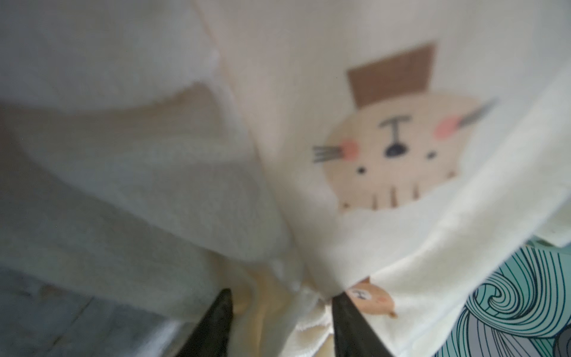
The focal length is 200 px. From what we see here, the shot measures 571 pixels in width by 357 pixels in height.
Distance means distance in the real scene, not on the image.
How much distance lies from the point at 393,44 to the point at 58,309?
12.4cm

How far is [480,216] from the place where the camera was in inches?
2.92

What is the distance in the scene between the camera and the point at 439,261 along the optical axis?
0.283 ft

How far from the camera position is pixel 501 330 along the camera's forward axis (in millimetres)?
451

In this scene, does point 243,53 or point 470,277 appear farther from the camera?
point 470,277

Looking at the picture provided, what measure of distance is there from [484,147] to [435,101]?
0.022m

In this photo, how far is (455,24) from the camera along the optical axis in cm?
4.2

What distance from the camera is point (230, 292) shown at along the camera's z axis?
3.18 inches

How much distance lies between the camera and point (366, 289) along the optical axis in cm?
9.2

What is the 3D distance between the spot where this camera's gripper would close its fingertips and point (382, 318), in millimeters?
50

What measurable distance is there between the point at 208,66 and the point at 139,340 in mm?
101

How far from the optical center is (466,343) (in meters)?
0.478

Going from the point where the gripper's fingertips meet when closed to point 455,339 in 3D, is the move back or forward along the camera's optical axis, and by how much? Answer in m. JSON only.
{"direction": "forward", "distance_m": 0.395}

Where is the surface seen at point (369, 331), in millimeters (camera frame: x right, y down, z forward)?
(25, 41, 58)

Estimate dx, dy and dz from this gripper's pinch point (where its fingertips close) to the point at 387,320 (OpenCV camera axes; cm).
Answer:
(5.1, 1.4, 0.2)

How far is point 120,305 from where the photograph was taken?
7.6 centimetres

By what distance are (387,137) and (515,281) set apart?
0.687 m

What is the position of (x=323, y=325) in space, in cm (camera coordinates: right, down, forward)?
(1.8, 6.0, 8.8)

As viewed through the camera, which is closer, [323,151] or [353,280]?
[323,151]

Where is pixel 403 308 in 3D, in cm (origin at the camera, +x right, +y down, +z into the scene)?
(5.8, 5.8, 9.5)

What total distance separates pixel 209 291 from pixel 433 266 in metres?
0.096

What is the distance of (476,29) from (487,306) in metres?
0.695

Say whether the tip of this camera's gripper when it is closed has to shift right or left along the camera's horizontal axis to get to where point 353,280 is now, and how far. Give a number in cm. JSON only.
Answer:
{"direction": "right", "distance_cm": 3.0}

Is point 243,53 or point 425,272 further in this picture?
point 425,272

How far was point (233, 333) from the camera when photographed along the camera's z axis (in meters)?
0.073
